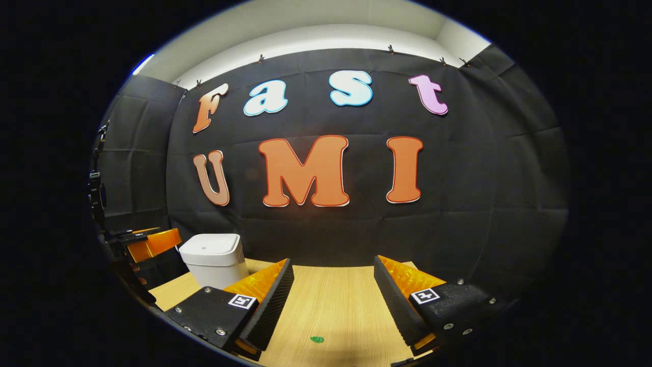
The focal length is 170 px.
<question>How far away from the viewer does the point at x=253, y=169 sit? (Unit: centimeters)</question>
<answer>67.9 cm from the camera.</answer>
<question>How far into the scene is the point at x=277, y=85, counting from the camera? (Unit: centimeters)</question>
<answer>I'd estimate 65.2 cm.</answer>
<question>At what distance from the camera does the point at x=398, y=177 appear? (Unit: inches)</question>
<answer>About 25.9 in.</answer>
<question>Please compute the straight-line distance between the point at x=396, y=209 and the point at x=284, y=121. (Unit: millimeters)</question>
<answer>I get 662 mm.</answer>
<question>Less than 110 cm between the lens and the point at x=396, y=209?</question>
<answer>Yes.</answer>
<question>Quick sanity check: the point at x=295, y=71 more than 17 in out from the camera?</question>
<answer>Yes.</answer>
